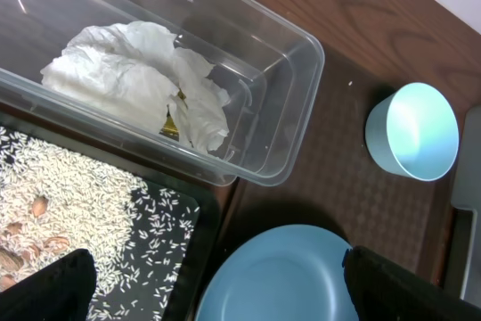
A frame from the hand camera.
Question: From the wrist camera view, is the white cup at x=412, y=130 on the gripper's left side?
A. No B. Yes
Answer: A

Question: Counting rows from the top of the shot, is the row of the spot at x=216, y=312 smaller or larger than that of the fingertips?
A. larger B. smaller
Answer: A

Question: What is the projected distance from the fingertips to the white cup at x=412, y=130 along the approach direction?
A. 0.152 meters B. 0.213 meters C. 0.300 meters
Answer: C

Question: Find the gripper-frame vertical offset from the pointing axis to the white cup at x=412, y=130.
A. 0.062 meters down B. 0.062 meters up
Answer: A

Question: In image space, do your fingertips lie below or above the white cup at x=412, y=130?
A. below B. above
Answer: A

